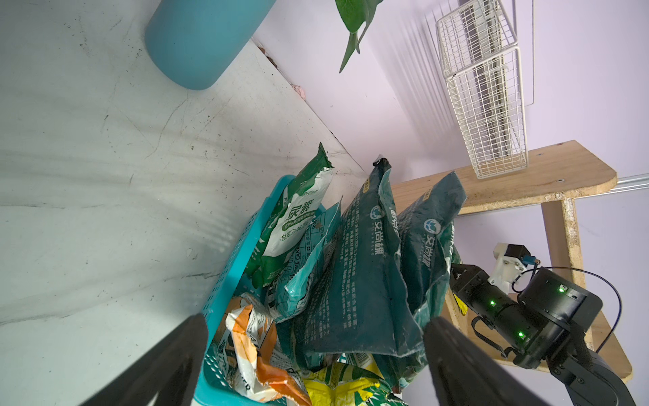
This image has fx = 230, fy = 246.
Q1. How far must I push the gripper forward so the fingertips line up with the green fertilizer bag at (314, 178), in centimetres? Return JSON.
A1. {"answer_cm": 17}

